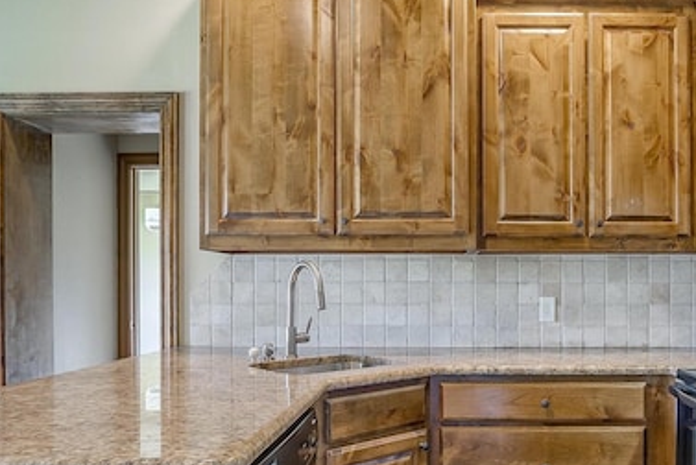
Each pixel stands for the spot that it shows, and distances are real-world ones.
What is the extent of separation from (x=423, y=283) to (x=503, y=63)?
0.93 m

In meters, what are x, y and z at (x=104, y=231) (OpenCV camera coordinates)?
(-1.54, 0.01, 4.50)

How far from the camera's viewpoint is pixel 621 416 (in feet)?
6.66

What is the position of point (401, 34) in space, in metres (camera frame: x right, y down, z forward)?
(0.20, -0.70, 2.42)

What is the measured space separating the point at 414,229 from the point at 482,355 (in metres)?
0.54

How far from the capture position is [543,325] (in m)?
2.69

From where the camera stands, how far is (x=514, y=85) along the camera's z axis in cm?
251

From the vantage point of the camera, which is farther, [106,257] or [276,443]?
[106,257]

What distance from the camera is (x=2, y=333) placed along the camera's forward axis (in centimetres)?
303

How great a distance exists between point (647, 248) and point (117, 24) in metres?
2.38

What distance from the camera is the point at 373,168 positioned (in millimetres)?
2404

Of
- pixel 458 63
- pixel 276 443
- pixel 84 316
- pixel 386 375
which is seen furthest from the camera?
pixel 84 316

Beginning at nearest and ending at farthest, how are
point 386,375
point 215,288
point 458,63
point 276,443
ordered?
point 276,443 < point 386,375 < point 458,63 < point 215,288

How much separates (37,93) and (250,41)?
3.66ft

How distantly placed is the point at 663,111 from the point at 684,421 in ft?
3.93

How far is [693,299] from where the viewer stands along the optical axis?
8.57 ft

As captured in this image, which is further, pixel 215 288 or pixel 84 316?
pixel 84 316

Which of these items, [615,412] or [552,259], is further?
[552,259]

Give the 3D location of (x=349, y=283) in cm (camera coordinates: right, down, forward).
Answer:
(1, 22, 279)

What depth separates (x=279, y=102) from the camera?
247 centimetres

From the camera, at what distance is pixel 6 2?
10.3 feet

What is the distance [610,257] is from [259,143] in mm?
1491

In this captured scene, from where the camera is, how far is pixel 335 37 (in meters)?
2.45
